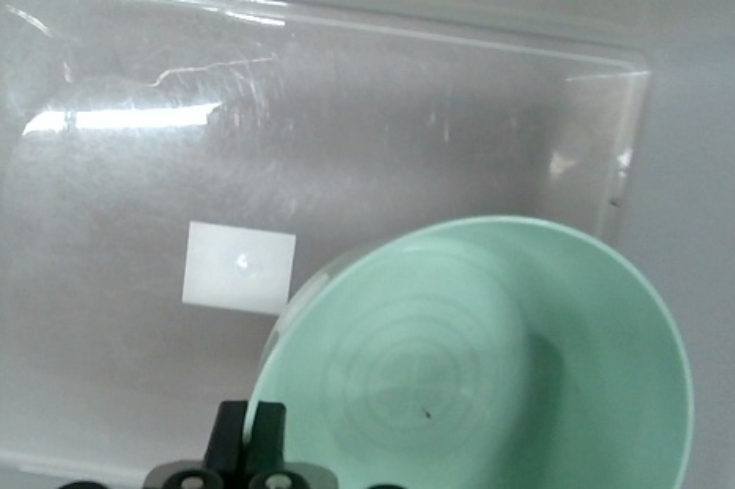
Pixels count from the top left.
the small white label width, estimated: 4.4 cm
